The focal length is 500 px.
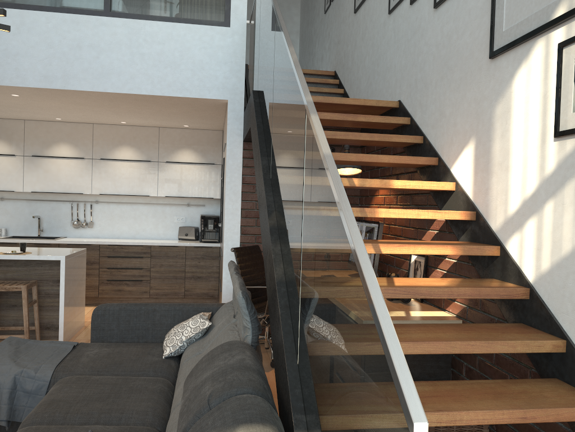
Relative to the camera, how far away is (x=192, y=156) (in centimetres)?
686

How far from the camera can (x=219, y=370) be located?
1.94 m

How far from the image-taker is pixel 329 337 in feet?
4.40

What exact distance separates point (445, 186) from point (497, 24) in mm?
938

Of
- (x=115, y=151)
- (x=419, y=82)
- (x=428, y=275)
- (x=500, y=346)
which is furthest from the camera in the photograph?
(x=115, y=151)

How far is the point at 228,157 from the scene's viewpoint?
4871 millimetres

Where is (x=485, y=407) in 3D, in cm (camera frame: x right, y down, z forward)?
(71, 68, 178)

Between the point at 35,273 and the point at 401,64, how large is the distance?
3.90 m

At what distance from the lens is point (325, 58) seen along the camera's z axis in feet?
22.4

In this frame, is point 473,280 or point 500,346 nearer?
point 500,346

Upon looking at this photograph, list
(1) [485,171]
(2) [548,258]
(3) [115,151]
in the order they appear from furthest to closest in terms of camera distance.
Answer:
(3) [115,151] → (1) [485,171] → (2) [548,258]

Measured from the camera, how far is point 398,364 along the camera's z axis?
0.86 meters

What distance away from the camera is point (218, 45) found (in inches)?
190

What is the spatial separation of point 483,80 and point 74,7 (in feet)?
12.5

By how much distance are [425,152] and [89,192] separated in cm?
482

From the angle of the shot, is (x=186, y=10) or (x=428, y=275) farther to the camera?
(x=186, y=10)

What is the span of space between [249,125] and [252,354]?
90.5 inches

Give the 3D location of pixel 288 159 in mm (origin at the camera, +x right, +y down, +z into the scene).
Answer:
(6, -245, 2164)

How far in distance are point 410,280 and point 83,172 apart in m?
5.44

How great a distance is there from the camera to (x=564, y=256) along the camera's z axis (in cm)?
211

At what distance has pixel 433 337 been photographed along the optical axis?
2.05 meters

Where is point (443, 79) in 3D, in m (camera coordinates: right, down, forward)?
(1.03, -0.90, 3.27)

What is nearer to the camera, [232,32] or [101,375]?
[101,375]
